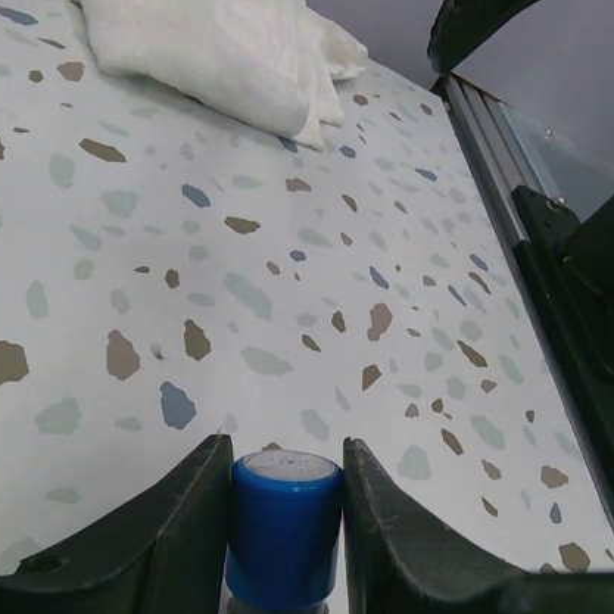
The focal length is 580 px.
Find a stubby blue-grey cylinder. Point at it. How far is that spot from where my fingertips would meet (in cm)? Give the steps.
Where the fingertips would meet: pixel (286, 450), depth ≈ 14.8 cm
Stubby blue-grey cylinder: pixel (287, 491), depth ≈ 12.6 cm
Ahead = object depth - fingertip depth = 12.6 - 14.8 = -2.2 cm
Right of the fingertips ≈ 0.1 cm
Down from the fingertips ≈ 0.5 cm
Distance = √(ahead² + right² + down²) = √((-2.2)² + 0.1² + 0.5²) = 2.3 cm
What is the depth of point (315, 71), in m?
0.40
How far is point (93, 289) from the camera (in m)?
0.21
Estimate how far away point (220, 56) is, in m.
0.32
